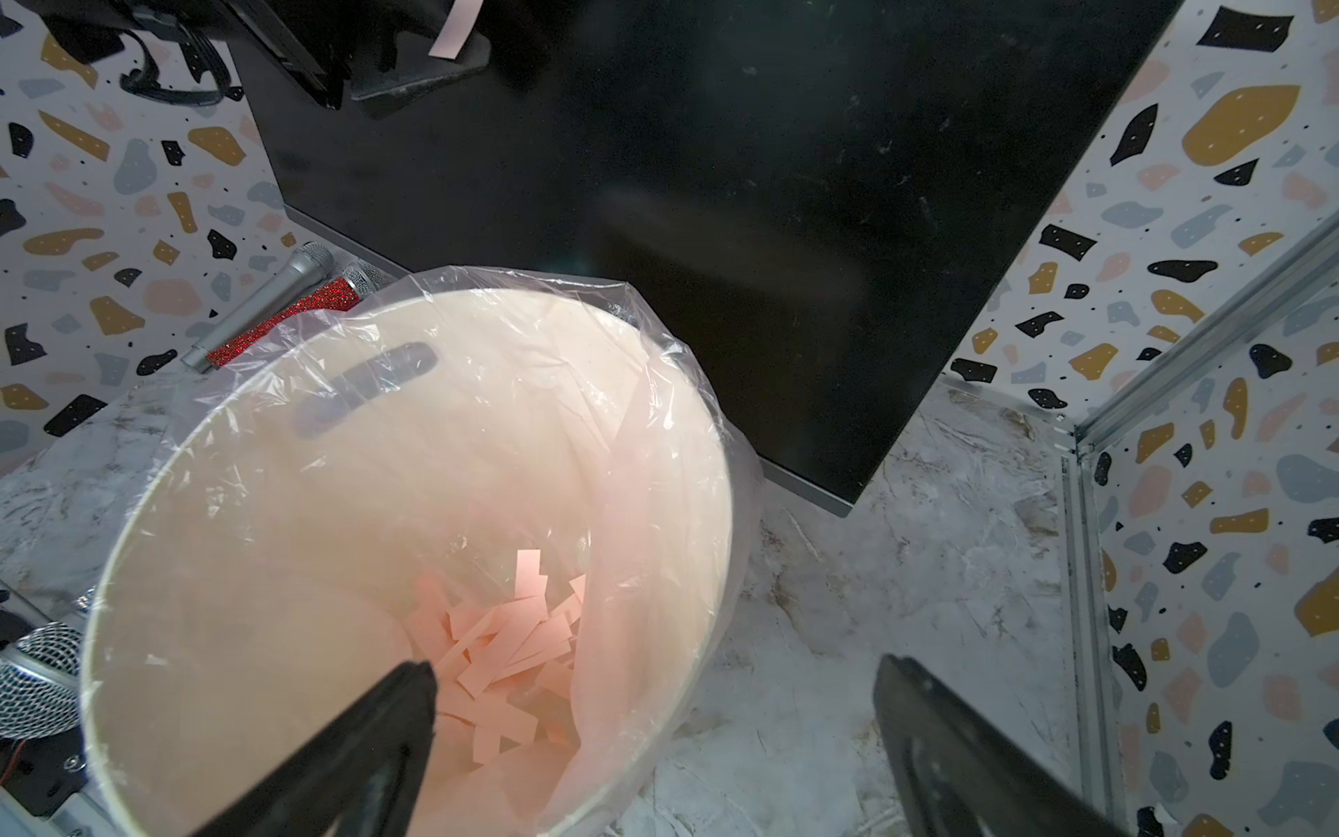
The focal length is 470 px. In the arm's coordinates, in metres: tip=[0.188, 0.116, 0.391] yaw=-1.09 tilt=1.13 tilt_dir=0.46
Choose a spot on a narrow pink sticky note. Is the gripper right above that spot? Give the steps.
Narrow pink sticky note: pixel (425, 629)
Spot straight below the gripper: (654, 736)
Gap right in the image ≈ -0.161 m
Gap up in the image ≈ 0.076 m
Image right, in the arm's axes = (cos(yaw), sin(yaw)) = (cos(-1.09), sin(-1.09)) = (0.462, -0.887)
Image up, in the arm's axes = (-sin(yaw), cos(yaw)) = (0.887, 0.462)
Move = gap right × image right + gap up × image up = -0.161 × (0.462, -0.887) + 0.076 × (0.887, 0.462) = (-0.007, 0.178) m
Goal = tip + move = (0.188, 0.116) + (-0.007, 0.178) = (0.181, 0.294) m
Length of the move = √((-0.007)² + 0.178²) = 0.178 m
Lined up (within 0.02 m)? 0.178 ≥ 0.02, so no
